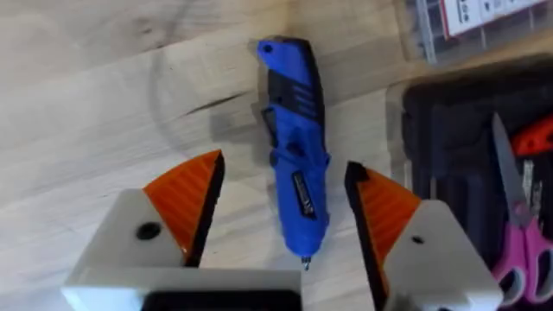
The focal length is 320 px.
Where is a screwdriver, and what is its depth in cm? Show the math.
Location: (294, 155)
Edge pixels: (269, 155), (325, 149)
Apparent span = √((325 − 269)² + (155 − 149)²) = 56 px
Physical span ≈ 5.0 cm
Depth = focal length × physical span / apparent span = 320 × 5.0 / 56 = 28.6 cm
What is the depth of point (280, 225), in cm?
33.7
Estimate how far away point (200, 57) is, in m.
0.28
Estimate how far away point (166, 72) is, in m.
0.28
